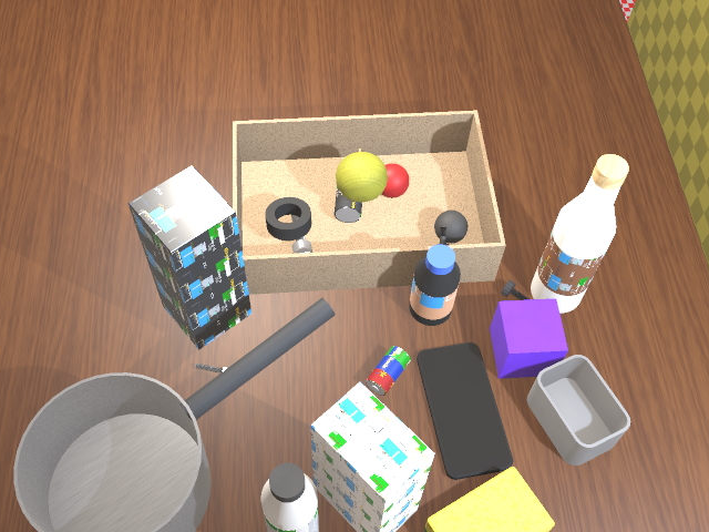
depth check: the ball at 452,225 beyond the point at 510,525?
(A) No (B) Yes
(B)

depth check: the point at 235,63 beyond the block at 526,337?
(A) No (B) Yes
(B)

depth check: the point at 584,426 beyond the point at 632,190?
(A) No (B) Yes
(A)

